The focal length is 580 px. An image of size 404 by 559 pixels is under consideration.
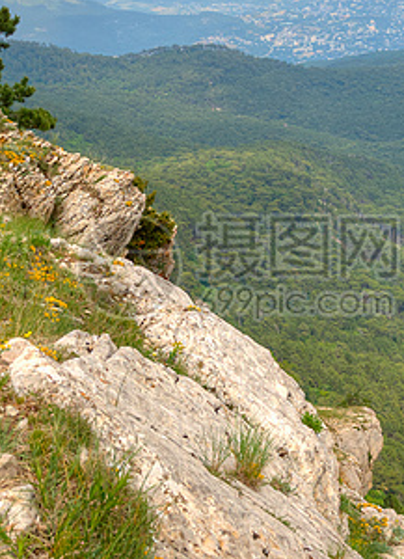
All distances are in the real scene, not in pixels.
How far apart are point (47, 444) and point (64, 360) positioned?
4.74ft

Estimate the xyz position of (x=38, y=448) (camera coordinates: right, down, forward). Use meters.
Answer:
(-0.96, 1.00, 3.50)

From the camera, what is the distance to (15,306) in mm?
5809

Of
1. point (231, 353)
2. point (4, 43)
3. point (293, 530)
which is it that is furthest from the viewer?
point (4, 43)

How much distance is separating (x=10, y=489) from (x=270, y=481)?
3307 mm

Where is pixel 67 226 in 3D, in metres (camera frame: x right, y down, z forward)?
(-3.26, -1.30, 14.31)

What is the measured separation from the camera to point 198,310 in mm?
9332

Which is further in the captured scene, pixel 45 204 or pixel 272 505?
pixel 45 204

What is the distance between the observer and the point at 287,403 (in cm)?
913

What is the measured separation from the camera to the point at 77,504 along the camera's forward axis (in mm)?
3092

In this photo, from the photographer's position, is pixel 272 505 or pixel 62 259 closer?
pixel 272 505

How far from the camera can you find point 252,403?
8255mm

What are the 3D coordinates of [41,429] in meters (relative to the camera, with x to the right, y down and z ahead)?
(-0.99, 0.93, 3.67)

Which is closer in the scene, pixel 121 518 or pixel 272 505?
pixel 121 518

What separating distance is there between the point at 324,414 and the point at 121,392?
13657 mm

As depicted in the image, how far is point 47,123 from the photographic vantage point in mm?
22063

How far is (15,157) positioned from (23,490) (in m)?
12.6

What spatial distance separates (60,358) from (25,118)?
61.3 feet

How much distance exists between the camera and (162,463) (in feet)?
13.7

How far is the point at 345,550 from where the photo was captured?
20.2 ft

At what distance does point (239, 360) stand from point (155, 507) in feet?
18.2

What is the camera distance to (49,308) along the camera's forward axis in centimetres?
625

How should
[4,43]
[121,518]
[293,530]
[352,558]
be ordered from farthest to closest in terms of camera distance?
[4,43] > [352,558] > [293,530] > [121,518]
